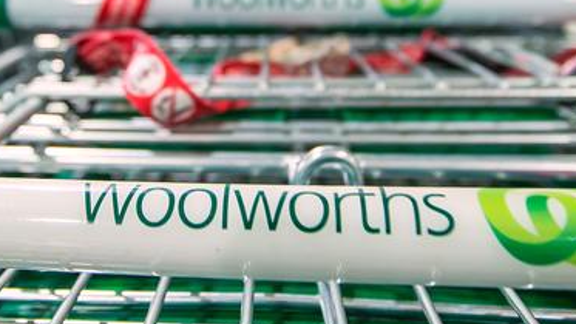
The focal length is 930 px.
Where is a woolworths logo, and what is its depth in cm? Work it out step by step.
Pixel: (269, 210)
Edge pixels: (84, 204), (454, 216)
Size in the image = √((454 − 84)² + (216 − 204)²) = 370 px
True size ≈ 11.6 cm
Distance from the camera = focal length × true size / size in the image = 930 × 11.6 / 370 = 29.2 cm
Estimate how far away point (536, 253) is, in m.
0.280
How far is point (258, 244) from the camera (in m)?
0.288
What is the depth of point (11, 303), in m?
0.381
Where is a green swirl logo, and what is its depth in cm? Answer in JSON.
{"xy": [559, 224], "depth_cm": 28.0}
